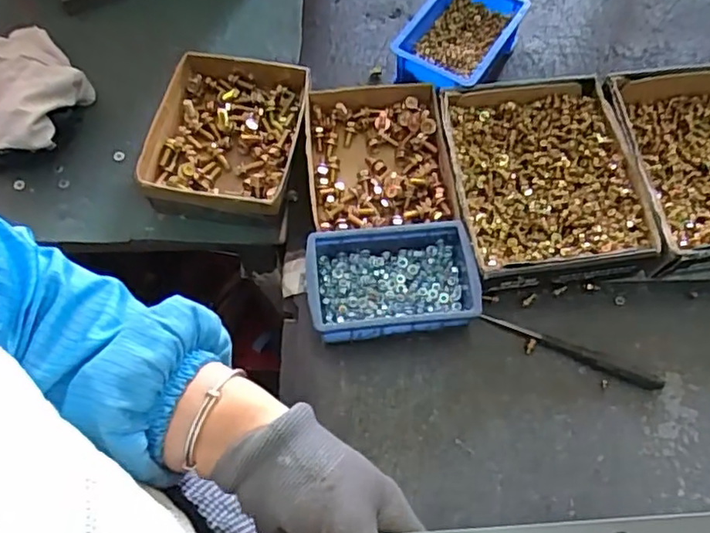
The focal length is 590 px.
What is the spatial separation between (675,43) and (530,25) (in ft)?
0.58

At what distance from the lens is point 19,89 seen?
0.63 meters

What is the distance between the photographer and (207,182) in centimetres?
59.7

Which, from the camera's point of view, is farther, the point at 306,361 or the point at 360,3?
the point at 360,3

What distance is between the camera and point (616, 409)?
0.52m

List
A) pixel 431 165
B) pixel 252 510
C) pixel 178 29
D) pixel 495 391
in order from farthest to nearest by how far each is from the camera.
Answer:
pixel 178 29 > pixel 431 165 > pixel 495 391 > pixel 252 510

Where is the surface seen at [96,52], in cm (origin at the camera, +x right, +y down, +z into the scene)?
(-33.5, -27.7, 77.7)

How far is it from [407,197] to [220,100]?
240 mm

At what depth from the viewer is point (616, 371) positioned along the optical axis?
0.53 m

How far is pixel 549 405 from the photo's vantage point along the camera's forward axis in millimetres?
519

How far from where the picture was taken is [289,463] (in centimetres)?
31.4

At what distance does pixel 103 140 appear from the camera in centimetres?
65.1

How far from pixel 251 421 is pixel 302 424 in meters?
0.03

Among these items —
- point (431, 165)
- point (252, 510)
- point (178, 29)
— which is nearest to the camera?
point (252, 510)

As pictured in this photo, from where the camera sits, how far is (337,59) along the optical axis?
27.48 inches

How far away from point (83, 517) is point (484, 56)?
570 mm

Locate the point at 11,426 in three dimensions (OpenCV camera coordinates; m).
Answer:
(-0.120, 0.056, 0.208)

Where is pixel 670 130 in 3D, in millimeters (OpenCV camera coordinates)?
(337, -145, 628)

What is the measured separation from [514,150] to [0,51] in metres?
0.60

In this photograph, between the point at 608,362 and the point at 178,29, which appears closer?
the point at 608,362

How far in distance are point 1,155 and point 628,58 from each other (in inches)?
27.82

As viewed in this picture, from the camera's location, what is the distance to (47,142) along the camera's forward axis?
0.61 metres

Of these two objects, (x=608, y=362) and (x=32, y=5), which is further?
(x=32, y=5)
